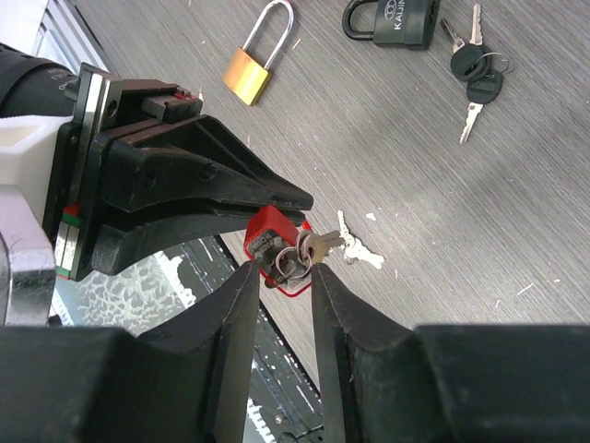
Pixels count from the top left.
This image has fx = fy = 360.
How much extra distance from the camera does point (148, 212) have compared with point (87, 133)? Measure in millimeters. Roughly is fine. 25
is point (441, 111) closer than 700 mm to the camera Yes.
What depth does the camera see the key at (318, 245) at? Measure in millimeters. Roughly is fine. 153
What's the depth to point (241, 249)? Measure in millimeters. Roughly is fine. 486
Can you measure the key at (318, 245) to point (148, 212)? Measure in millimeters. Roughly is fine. 71
